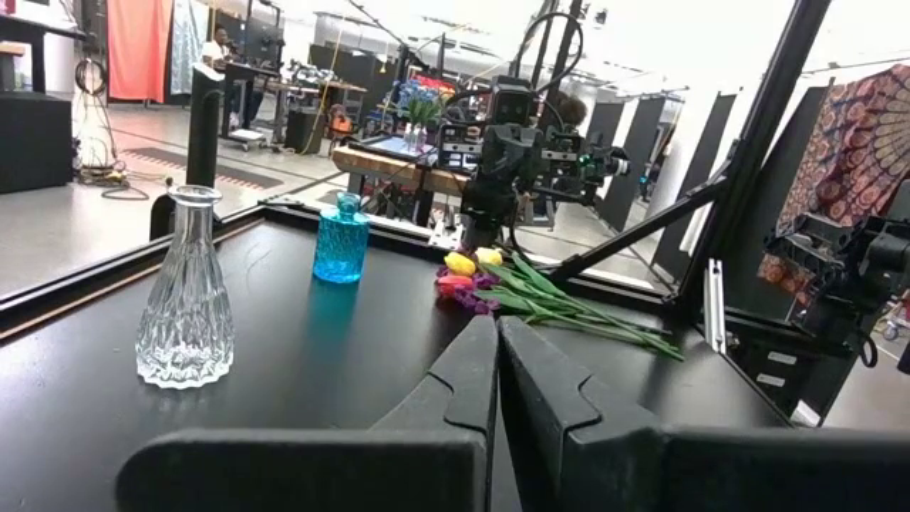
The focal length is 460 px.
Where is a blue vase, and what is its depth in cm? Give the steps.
Position in the image: (343, 222)
Endpoints: (336, 282), (348, 193)
Apparent size = √((348 − 336)² + (282 − 193)²) = 90 px
Real size ≈ 11.5 cm
Depth = focal length × real size ÷ apparent size = 460 × 11.5 ÷ 90 = 58.8 cm
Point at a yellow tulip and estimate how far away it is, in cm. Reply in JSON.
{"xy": [459, 263], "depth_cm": 65.8}
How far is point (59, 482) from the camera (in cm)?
26.1
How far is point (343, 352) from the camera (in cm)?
45.2
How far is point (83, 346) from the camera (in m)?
0.372
